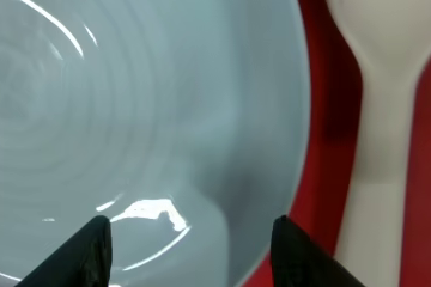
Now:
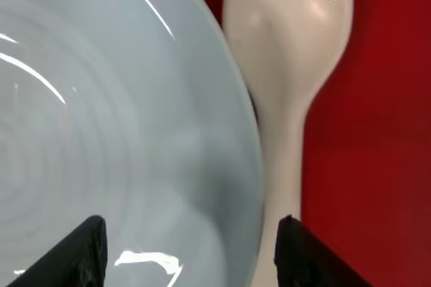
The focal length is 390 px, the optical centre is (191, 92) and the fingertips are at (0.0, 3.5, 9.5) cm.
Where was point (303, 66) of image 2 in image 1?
[416, 25]
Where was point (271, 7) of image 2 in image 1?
out of view
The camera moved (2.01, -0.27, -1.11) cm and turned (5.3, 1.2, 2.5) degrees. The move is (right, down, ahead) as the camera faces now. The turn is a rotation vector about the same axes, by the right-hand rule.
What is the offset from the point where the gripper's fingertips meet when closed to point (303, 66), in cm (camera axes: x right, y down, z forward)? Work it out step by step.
In image 1: (416, 25)
Lens distortion: small
With the camera's turn undone = (416, 25) rotated by (-5.3, -1.2, -2.5) degrees = (400, 53)
Disparity in x = 400 - 303 = 97 px
Pixels from centre = 400 - 191 = 209 px
Depth = (focal length * move right - pixels from centre * move ahead) / disparity = (390 * 2.01 - 209 * (-1.11)) / 97 = (783.9 - (-231.99)) / 97 = 1015.89 / 97 = 10.5 cm
Right of the camera = (x - centre x) * depth / focal length = (303 - 191) * 10.5 / 390 = 3.0 cm
Down from the camera = (y - centre y) * depth / focal length = (66 - 92) * 10.5 / 390 = -0.7 cm
Offset = (right, down, depth) - fingertips = (3.0, -0.7, 10.5) - (0.0, 3.5, 9.5) = (3.0, -4.2, 1.0) cm
Between the fingers? no
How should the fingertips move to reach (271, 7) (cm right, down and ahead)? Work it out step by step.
In image 1: out of view, so can't triangulate
Depth ~ 10.2 cm
Right of the camera = (x - centre x) * depth / focal length = (271 - 191) * 10.2 / 390 = 2.1 cm
Down from the camera = (y - centre y) * depth / focal length = (7 - 92) * 10.2 / 390 = -2.2 cm
Offset = (right, down, depth) - fingertips = (2.1, -2.2, 10.2) - (0.0, 3.5, 9.5) = (2.1, -5.7, 0.7) cm
Between the fingers? no
